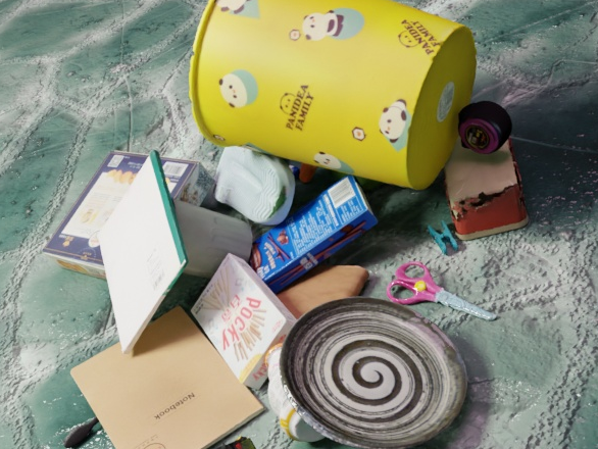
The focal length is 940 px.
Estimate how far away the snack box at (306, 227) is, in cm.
108.9
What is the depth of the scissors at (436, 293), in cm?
99.6
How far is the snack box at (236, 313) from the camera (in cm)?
103.4
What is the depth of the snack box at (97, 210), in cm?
125.2
